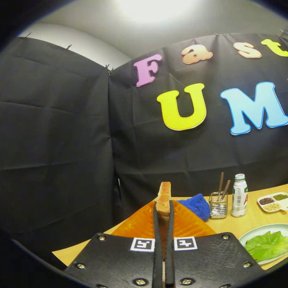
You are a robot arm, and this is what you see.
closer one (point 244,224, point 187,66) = point 244,224
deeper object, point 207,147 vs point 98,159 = point 98,159
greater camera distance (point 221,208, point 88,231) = point 88,231
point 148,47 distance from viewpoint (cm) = 161.8
